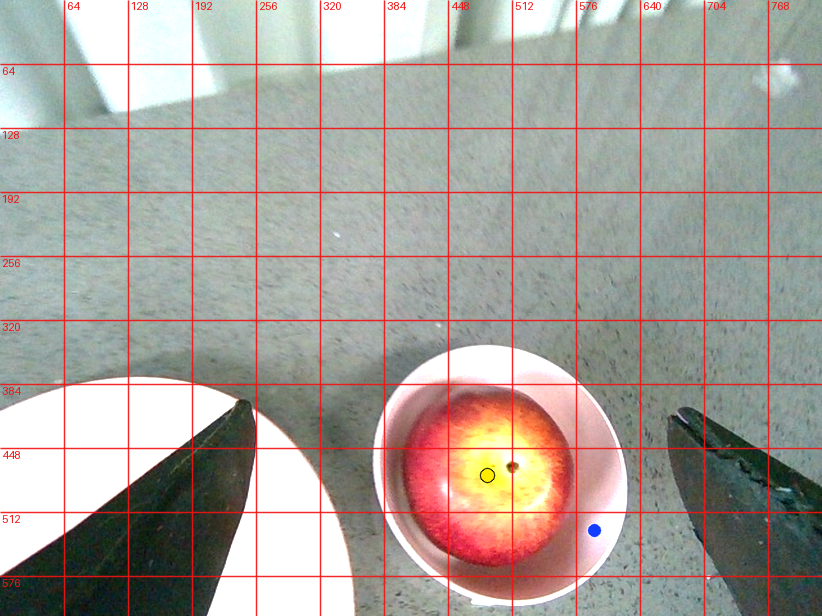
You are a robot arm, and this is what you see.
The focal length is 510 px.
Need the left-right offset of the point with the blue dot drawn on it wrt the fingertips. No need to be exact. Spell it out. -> Right seventy-three millimetres
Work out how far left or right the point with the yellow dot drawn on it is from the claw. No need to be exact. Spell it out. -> Right twenty-three millimetres
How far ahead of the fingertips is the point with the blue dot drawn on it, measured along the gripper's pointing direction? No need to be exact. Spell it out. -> Seventy-two millimetres
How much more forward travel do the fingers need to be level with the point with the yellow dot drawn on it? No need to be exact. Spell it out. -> Seventy-one millimetres
